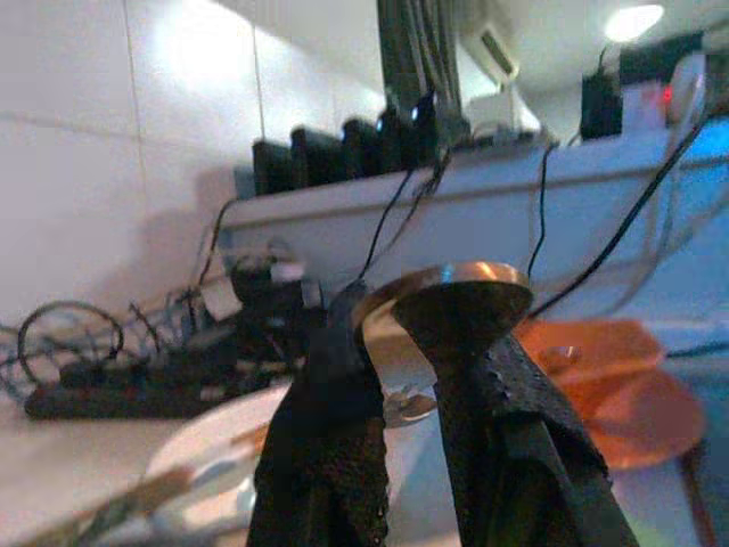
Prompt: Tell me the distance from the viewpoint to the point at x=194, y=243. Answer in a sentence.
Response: Relative to the camera, the point at x=194, y=243 sits at a depth of 73.9 centimeters.

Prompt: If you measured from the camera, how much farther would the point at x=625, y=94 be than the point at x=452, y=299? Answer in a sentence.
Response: Behind the point at x=452, y=299, at a greater camera distance, sits the point at x=625, y=94, by 44.9 centimeters.

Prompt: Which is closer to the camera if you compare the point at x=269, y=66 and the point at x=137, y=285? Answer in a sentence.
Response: Measured from the camera, the closer of the point at x=269, y=66 and the point at x=137, y=285 is the point at x=137, y=285.

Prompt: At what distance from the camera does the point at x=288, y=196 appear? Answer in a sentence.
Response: The image puts the point at x=288, y=196 at a depth of 69.7 centimeters.

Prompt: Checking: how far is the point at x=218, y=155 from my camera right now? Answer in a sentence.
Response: From the viewpoint of this photo, the point at x=218, y=155 is 79.5 centimeters away.

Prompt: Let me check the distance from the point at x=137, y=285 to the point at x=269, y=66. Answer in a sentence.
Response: Going straight from the point at x=137, y=285 to the point at x=269, y=66 covers 52.9 centimeters.

